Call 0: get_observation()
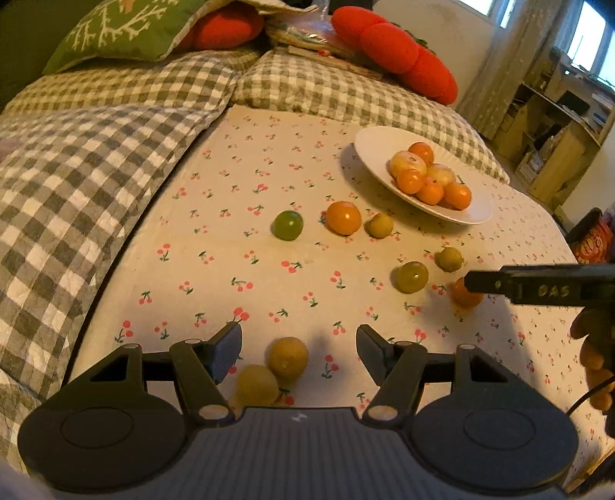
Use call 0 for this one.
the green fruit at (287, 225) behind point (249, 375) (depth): 87 millimeters
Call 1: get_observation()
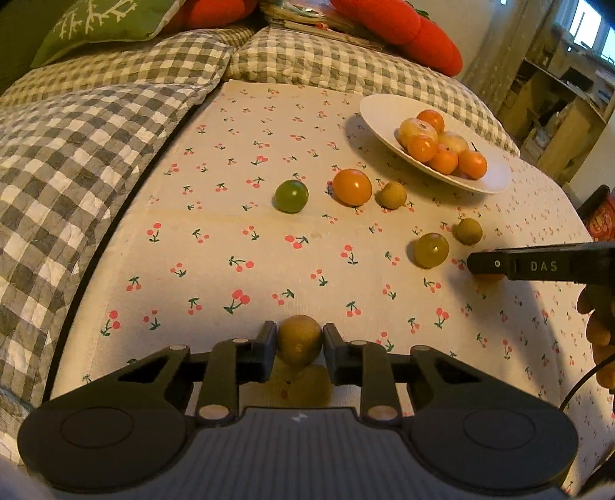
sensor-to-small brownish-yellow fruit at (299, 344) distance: 142 millimeters
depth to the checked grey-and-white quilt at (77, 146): 169 millimeters
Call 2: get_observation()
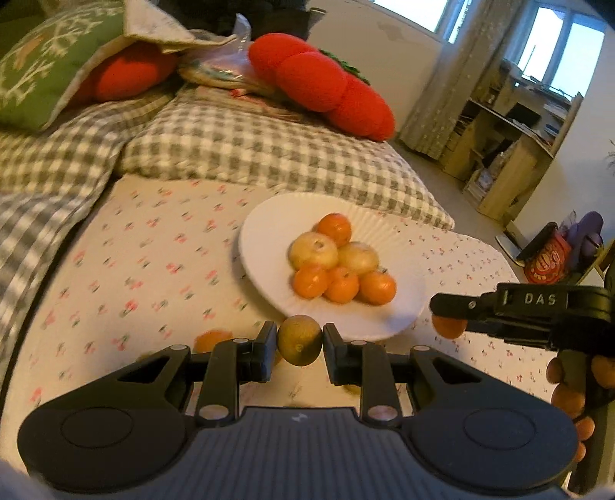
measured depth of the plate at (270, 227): 312 millimeters
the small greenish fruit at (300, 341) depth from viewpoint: 137 millimeters
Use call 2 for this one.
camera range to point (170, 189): 355 millimeters
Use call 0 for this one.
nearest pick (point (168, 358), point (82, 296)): point (168, 358)
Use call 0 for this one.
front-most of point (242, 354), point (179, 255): point (242, 354)
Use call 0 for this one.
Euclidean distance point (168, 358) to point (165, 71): 449 millimeters
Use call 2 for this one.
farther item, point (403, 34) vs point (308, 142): point (403, 34)
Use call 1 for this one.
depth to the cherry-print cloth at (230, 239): 210 millimeters
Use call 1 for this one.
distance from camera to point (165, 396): 65 millimeters
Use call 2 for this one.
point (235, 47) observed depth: 498 millimeters
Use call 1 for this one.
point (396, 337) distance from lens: 185 millimeters
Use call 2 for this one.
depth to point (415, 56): 1739 millimeters
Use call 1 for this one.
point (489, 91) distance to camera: 1611 millimeters
